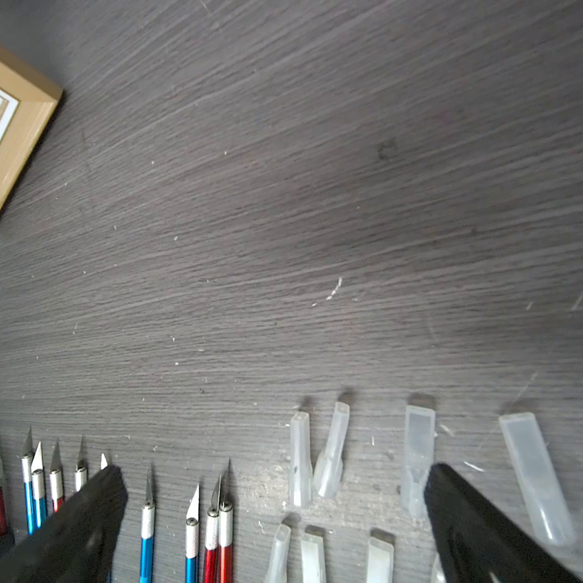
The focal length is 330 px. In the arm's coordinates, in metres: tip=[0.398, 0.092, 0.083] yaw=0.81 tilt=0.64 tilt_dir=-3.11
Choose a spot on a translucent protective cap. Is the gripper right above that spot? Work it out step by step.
Translucent protective cap: pixel (545, 503)
Where the gripper would land: (352, 402)
Error right in the picture ≈ 0.075 m
Error up in the picture ≈ -0.024 m
Picture right, in the arm's axes = (cos(yaw), sin(yaw)) = (cos(0.81), sin(0.81)) = (0.689, 0.724)
Picture up, in the arm's axes = (-sin(yaw), cos(yaw)) = (-0.724, 0.689)
Move = error right × picture right + error up × picture up = 0.075 × (0.689, 0.724) + (-0.024) × (-0.724, 0.689) = (0.069, 0.038) m
Target = tip + move = (0.398, 0.092) + (0.069, 0.038) = (0.467, 0.130) m
Distance to move = √(0.069² + 0.038²) = 0.079 m
Lined up (within 0.02 m)? 0.079 ≥ 0.02, so no
